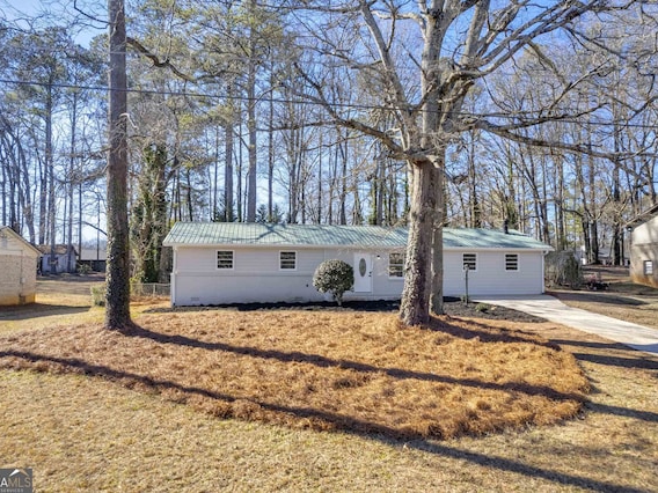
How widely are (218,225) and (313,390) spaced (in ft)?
42.0

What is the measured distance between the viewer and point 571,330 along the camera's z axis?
934 centimetres

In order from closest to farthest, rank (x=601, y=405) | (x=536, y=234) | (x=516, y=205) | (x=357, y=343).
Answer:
(x=601, y=405), (x=357, y=343), (x=516, y=205), (x=536, y=234)

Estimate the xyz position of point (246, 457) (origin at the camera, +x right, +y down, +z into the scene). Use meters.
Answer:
(-0.72, 1.84, 3.50)

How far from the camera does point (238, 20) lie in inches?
292

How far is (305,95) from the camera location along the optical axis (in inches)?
275

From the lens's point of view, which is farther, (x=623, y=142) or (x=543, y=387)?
(x=623, y=142)

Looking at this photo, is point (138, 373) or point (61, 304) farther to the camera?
point (61, 304)

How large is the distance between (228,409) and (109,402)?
1.53 meters

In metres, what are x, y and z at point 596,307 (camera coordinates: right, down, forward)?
(8.99, 2.05, 13.54)

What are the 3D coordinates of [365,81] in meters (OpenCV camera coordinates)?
(0.76, -3.45, 8.41)

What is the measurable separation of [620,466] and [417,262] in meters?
5.02

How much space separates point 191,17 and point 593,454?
8789mm

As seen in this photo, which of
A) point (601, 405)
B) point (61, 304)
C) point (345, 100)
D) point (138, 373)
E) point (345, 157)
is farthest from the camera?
point (345, 157)

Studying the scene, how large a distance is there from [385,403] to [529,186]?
94.1ft

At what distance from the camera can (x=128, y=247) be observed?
8.38 metres

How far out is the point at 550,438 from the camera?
403 centimetres

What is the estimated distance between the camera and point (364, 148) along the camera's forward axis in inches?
383

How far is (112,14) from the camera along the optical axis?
772cm

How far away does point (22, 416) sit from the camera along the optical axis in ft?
14.3

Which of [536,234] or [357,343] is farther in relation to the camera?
[536,234]

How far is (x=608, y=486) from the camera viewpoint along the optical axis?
3.13 m

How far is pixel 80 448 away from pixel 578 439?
4.73 meters
